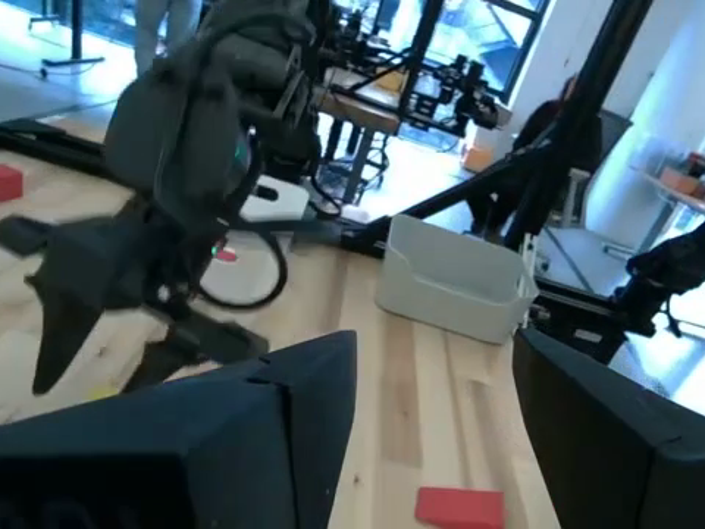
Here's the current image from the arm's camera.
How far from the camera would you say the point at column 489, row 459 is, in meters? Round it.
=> about 0.42 m
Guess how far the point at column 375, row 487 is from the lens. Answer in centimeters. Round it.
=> about 37 cm
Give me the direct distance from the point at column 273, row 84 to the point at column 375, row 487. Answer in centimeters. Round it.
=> about 30 cm
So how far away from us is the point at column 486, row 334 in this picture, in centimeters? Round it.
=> about 59 cm
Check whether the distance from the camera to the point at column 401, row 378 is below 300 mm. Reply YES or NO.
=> NO
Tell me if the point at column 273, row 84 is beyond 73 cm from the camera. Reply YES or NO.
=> NO
